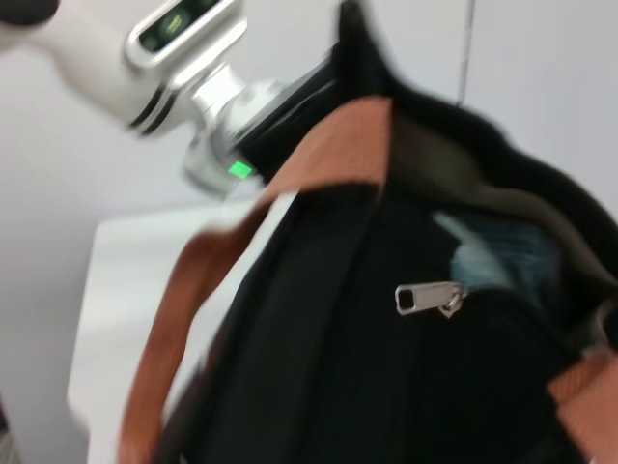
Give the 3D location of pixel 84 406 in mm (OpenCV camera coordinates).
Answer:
(-205, 153, 524)

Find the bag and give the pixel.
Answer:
[319,367]

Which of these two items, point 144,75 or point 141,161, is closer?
point 144,75

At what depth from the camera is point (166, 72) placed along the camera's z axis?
35.9 cm

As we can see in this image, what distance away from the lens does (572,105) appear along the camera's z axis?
692 millimetres

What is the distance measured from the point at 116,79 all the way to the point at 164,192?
0.498 meters

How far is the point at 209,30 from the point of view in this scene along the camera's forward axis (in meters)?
0.355

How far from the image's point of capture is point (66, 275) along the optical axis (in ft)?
2.934

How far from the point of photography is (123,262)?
755mm

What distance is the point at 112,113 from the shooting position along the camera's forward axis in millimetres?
429

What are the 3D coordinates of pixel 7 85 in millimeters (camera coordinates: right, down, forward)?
(-399, -192, 764)

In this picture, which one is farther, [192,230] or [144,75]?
[192,230]

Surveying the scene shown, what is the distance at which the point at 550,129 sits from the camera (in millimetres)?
736

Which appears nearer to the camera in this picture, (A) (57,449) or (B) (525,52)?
(B) (525,52)

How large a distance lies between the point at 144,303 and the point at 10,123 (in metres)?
0.329

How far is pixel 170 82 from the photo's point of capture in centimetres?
37.0

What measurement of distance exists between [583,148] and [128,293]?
0.555 meters

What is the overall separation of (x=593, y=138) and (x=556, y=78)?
9.5cm
